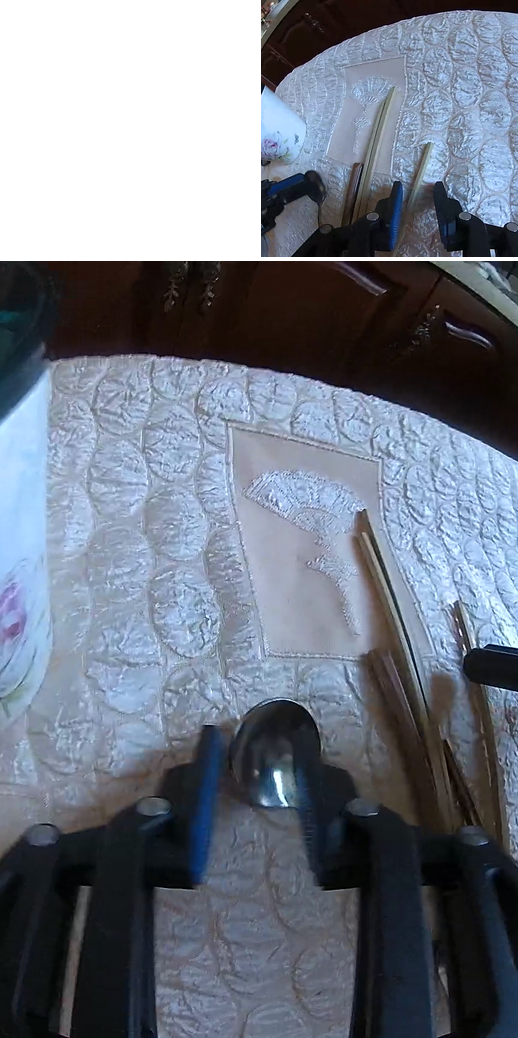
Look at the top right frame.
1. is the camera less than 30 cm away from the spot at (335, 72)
Yep.
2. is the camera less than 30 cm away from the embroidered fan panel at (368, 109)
Yep.
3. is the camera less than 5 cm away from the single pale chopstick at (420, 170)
Nope.
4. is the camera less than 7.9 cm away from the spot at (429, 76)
Nope.
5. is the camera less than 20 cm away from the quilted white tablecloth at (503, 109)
Yep.
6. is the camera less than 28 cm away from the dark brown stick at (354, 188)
Yep.
